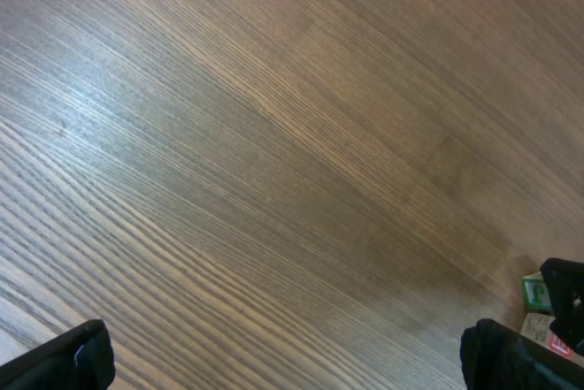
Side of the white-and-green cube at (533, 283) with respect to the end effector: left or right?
Right.

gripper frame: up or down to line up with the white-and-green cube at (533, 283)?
Down.

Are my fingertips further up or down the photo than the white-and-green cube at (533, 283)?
Down.

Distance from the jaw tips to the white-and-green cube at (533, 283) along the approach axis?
218 millimetres.

